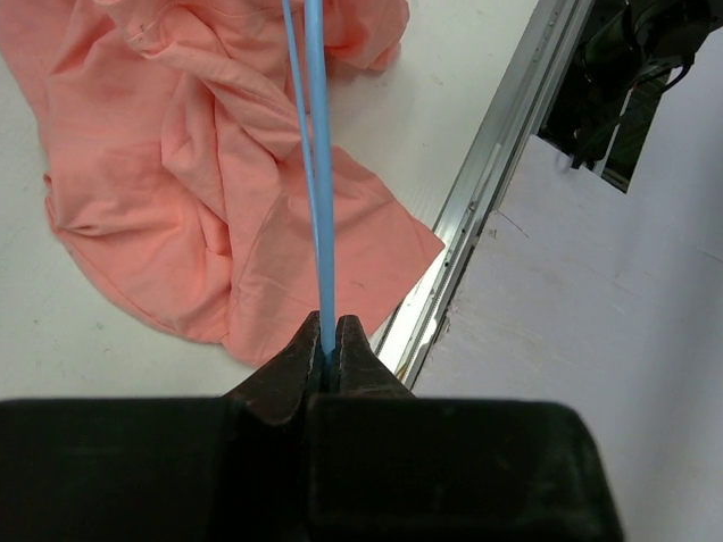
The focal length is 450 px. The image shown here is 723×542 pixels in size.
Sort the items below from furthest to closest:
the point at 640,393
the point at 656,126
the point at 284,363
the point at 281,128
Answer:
the point at 656,126, the point at 640,393, the point at 281,128, the point at 284,363

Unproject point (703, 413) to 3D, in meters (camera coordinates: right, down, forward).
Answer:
(0.337, 0.140, 0.441)

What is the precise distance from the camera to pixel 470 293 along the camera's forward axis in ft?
1.315

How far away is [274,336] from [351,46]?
0.240 m

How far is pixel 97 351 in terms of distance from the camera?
0.331 meters

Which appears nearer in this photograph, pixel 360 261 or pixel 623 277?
pixel 360 261

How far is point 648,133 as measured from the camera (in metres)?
0.479

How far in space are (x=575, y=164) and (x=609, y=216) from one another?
0.207 ft

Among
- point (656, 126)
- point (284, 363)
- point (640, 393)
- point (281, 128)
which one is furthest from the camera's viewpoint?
point (656, 126)

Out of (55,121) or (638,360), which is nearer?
(55,121)

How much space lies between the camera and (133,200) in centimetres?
33.8

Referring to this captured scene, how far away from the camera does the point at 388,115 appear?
16.20 inches

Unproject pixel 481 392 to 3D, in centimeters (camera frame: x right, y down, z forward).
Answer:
(10.6, 10.7, 39.4)

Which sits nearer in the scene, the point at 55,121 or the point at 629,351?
the point at 55,121

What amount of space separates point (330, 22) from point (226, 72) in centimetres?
10.7

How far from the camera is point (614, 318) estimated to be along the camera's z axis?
0.433 metres

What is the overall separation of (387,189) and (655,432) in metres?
0.344

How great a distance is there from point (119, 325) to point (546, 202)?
39.1 cm

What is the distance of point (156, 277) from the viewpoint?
346 millimetres

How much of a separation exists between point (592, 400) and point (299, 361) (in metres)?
0.401

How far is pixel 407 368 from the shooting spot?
38.4cm

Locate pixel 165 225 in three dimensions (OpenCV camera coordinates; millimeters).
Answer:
(-157, -36, 353)

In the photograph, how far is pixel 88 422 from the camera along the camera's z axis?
33 millimetres
